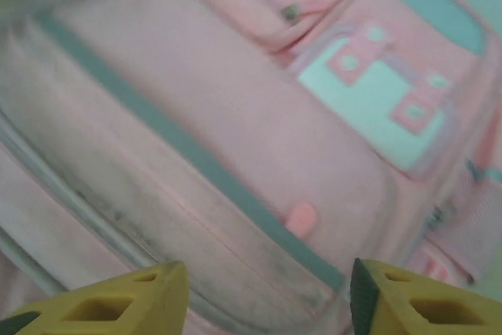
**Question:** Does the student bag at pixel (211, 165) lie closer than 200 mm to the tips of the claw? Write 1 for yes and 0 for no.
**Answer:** 1

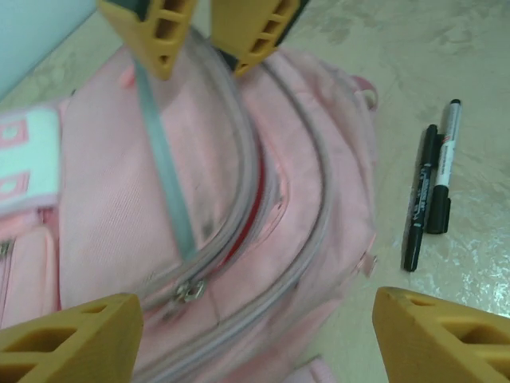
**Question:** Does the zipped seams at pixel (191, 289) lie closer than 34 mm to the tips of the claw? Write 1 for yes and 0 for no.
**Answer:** 0

